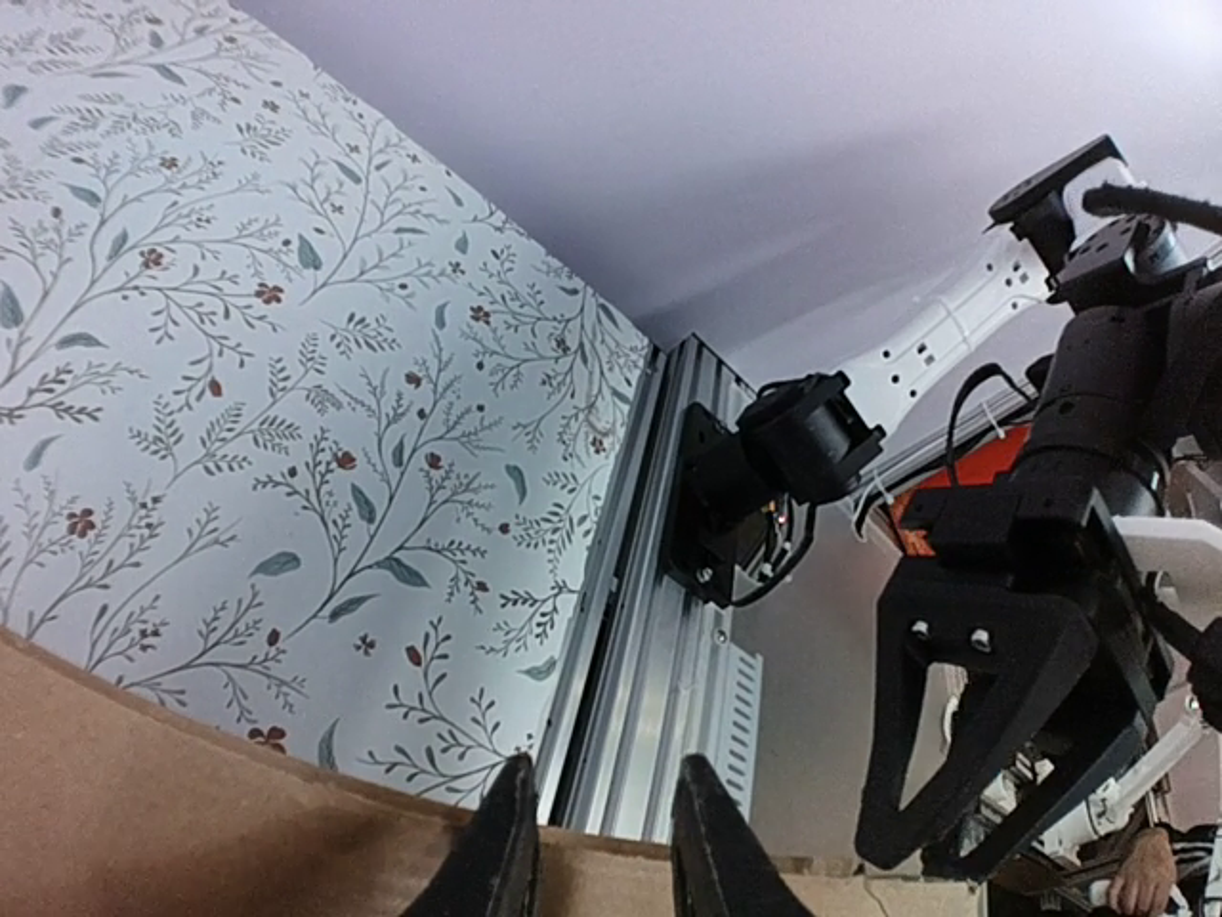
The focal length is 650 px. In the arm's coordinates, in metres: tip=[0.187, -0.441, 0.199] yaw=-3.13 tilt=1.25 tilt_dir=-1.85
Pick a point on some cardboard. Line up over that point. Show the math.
Cardboard: pixel (138, 810)
Where the gripper would land: (279, 826)
Offset right in the image ~ -0.064 m
Offset up in the image ~ -0.016 m, ignoring height (the point only appears above the landing spot because of the viewpoint)
Image right, in the arm's axes = (cos(yaw), sin(yaw)) = (cos(-3.13), sin(-3.13)) = (-1.000, -0.012)
Image up, in the arm's axes = (-sin(yaw), cos(yaw)) = (0.012, -1.000)
Move = offset right * image right + offset up * image up = -0.064 * (-1.000, -0.012) + (-0.016) * (0.012, -1.000) = (0.064, 0.017) m
Target = tip + move = (0.187, -0.441) + (0.064, 0.017) = (0.251, -0.424) m
Distance to move = sqrt(0.064**2 + 0.017**2) = 0.066 m
Lined up to begin with (within 0.02 m)? 0.066 >= 0.02, so no
